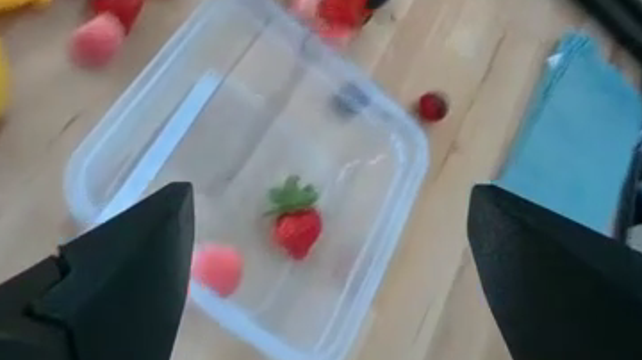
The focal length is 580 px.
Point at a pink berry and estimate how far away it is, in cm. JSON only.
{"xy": [100, 36], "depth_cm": 33.9}
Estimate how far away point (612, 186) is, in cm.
53.4
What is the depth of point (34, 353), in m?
0.051
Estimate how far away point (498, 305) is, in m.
0.095
